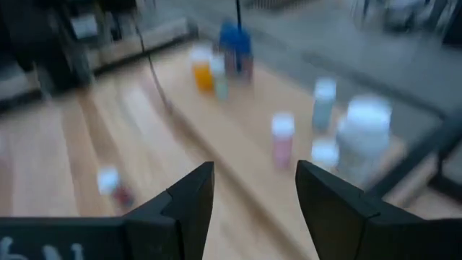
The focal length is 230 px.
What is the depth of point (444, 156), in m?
0.27
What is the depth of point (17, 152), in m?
0.45
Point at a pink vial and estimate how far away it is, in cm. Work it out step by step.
Pixel: (283, 123)
Edges: (273, 140), (292, 140)
Size in pixels = 292 - 273 = 19 px
True size ≈ 2.2 cm
Distance from the camera = focal length * true size / size in pixels = 230 * 2.2 / 19 = 26.6 cm
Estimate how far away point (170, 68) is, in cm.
62.5
